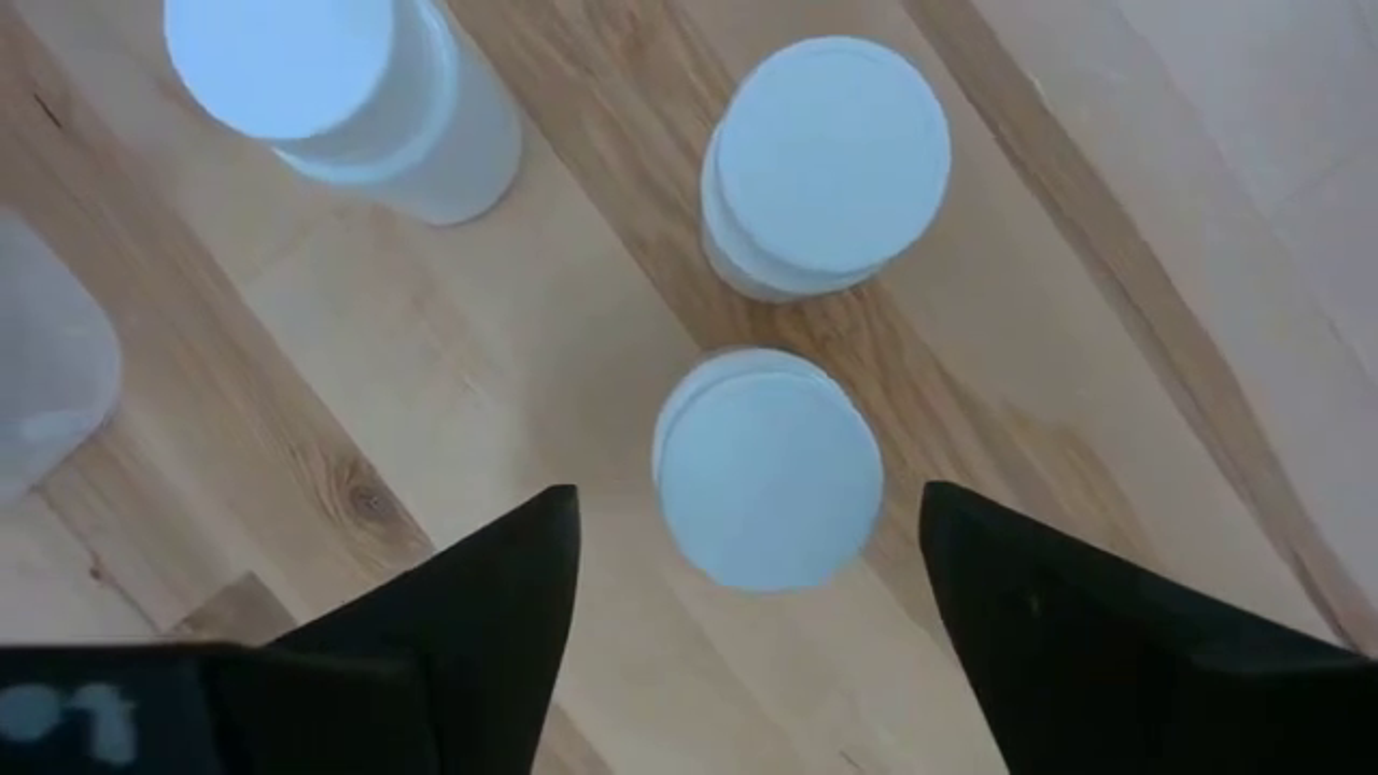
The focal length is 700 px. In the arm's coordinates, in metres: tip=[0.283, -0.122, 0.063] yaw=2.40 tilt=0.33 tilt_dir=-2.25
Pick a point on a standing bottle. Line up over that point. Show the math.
Standing bottle: pixel (767, 474)
Going straight down, the gripper lands at: (758, 515)
Error right in the image ≈ 0.002 m
Error up in the image ≈ 0.007 m
Image right, in the arm's axes = (cos(yaw), sin(yaw)) = (cos(2.40), sin(2.40)) = (-0.737, 0.675)
Image up, in the arm's axes = (-sin(yaw), cos(yaw)) = (-0.675, -0.737)
Move = error right · image right + error up · image up = 0.002 · (-0.737, 0.675) + 0.007 · (-0.675, -0.737) = (-0.006, -0.004) m
New position = tip + move = (0.283, -0.122) + (-0.006, -0.004) = (0.277, -0.126) m
Length of the move = √((-0.006)² + (-0.004)²) = 0.007 m
Lined up already (within 0.02 m)? 0.007 < 0.02, so yes
